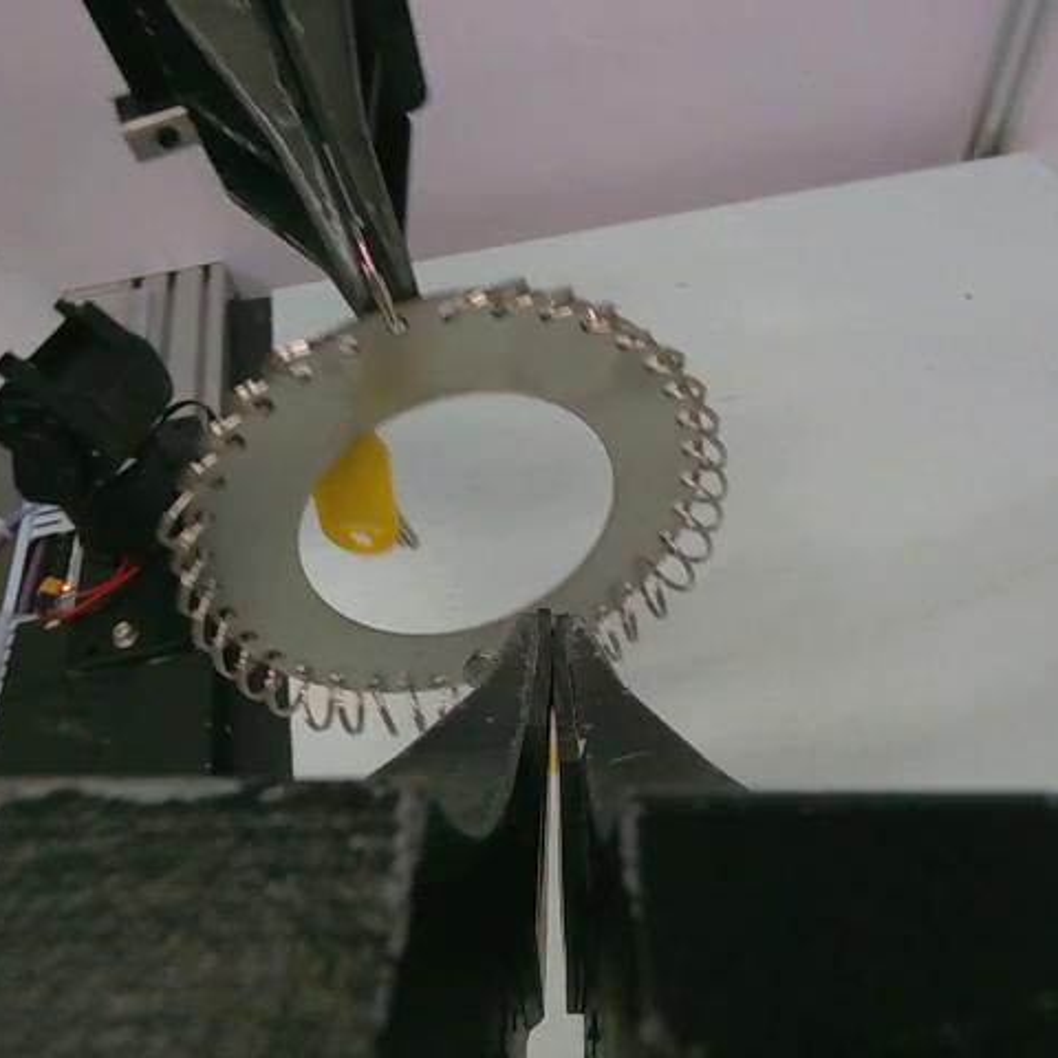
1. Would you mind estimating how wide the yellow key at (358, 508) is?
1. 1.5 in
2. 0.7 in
2. 0.7 in
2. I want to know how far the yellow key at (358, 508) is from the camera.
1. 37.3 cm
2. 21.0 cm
2. 21.0 cm
